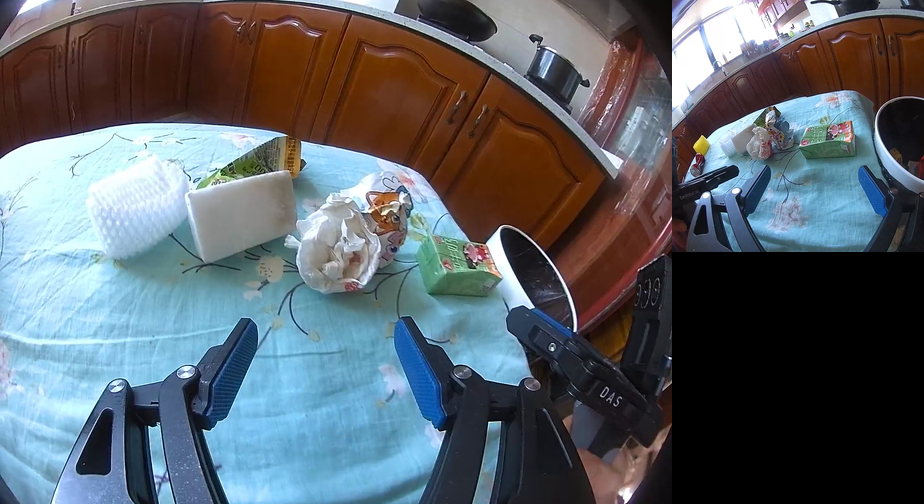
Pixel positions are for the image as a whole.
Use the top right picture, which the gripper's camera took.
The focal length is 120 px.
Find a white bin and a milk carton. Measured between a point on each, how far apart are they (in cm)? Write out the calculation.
White bin: at (898, 170), depth ≈ 11.2 cm
Milk carton: at (829, 142), depth ≈ 16.9 cm
Gap across the image ≈ 8.5 cm
Depth gap = 16.9 − 11.2 = 5.7 cm
Total distance = √(gap across the image² + depth gap²) = √(8.5² + 5.7²) = 10.2 cm
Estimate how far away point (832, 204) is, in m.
0.130
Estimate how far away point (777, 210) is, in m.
0.145
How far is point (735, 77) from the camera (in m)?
1.106
